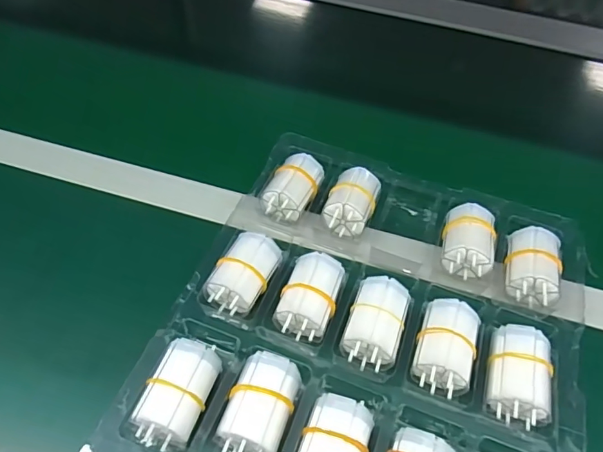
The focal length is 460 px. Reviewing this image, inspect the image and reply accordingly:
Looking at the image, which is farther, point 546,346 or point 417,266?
point 417,266

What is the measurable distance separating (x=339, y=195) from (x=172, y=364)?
7.53 inches

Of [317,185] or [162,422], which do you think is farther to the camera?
[317,185]

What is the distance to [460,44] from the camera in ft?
5.661

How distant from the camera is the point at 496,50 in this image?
66.98 inches

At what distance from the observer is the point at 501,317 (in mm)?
350

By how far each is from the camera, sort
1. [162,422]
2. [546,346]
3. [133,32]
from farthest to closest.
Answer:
[133,32] → [546,346] → [162,422]

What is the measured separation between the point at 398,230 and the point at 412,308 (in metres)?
0.097

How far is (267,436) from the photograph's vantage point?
276 millimetres

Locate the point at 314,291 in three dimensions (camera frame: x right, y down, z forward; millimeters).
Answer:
(9, 47, 331)

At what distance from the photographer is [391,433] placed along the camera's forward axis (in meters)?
0.289

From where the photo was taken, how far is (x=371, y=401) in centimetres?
30.0

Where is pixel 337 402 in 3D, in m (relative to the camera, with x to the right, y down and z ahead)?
(0.023, 0.110, 0.288)

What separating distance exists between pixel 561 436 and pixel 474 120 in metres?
1.718

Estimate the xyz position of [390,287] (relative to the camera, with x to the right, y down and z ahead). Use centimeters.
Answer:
(6.5, 4.5, 34.0)

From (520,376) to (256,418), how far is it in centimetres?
17.4

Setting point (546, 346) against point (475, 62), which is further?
point (475, 62)

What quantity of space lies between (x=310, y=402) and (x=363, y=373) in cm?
4.8

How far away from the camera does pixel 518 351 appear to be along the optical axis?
1.036 feet

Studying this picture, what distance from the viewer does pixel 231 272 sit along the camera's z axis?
1.101 feet

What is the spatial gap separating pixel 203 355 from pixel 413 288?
16.3 centimetres

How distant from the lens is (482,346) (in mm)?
329

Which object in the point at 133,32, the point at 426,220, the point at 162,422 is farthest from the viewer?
the point at 133,32
